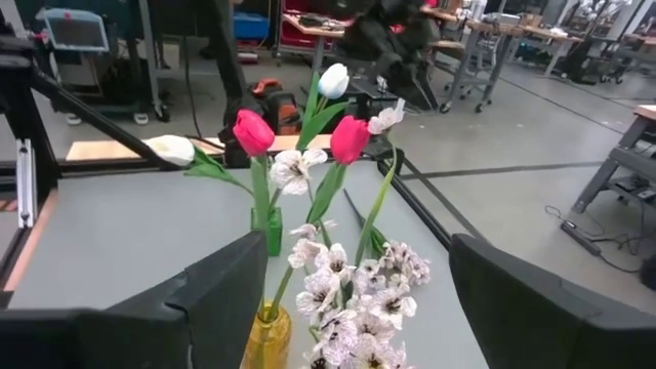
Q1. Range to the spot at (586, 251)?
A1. 7ft

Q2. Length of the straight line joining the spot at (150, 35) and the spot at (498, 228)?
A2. 9ft

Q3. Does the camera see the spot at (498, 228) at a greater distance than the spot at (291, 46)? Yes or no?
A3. No

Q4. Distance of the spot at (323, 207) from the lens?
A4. 1ft

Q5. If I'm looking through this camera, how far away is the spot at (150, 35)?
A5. 8ft

